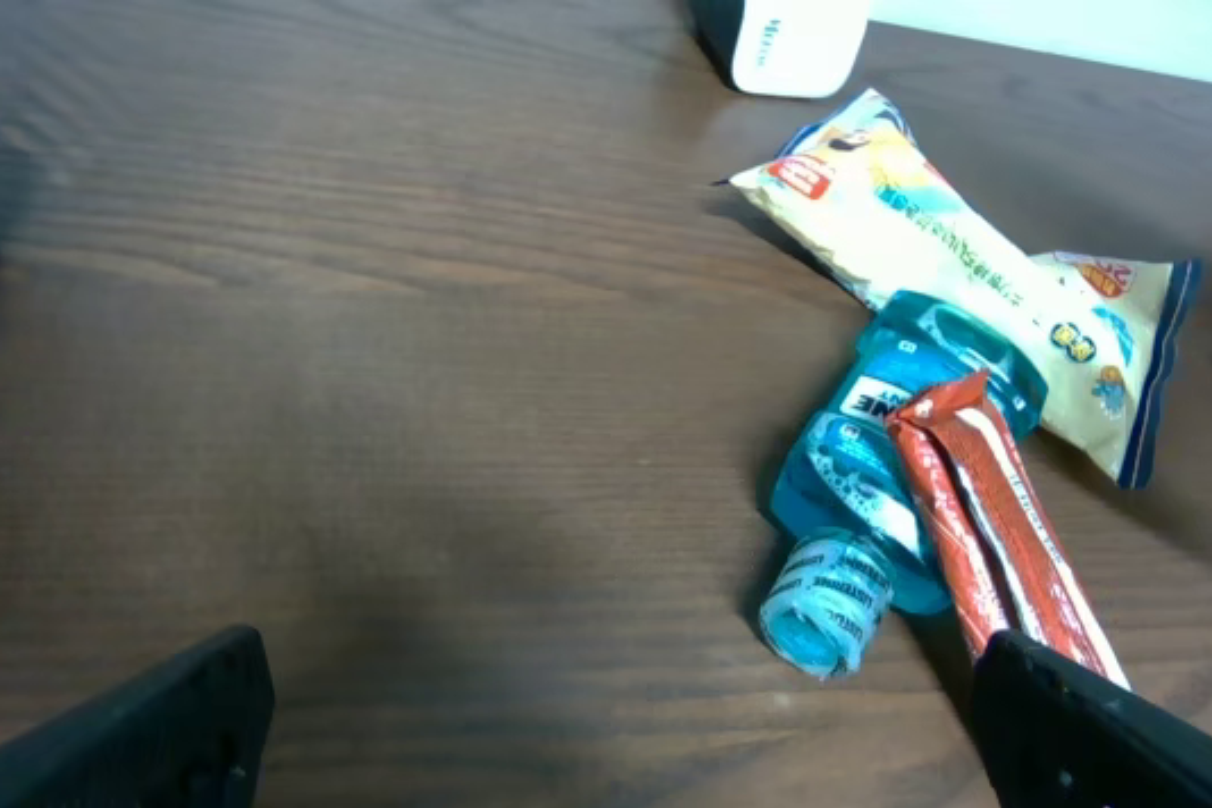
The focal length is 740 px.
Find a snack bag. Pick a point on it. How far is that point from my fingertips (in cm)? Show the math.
Where the fingertips would meet: at (607, 670), depth ≈ 9.5 cm
Snack bag: at (854, 194), depth ≈ 33.1 cm
Forward = object depth - fingertip depth = 33.1 - 9.5 = 23.6 cm
Right of the fingertips ≈ 10.9 cm
Down from the fingertips ≈ -13.1 cm
Straight-line distance = sqrt(forward^2 + right^2 + down^2) = sqrt(23.6^2 + 10.9^2 + (-13.1)^2) = 29.1 cm
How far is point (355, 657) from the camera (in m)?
0.20
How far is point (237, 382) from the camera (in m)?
0.24
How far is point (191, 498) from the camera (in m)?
0.22
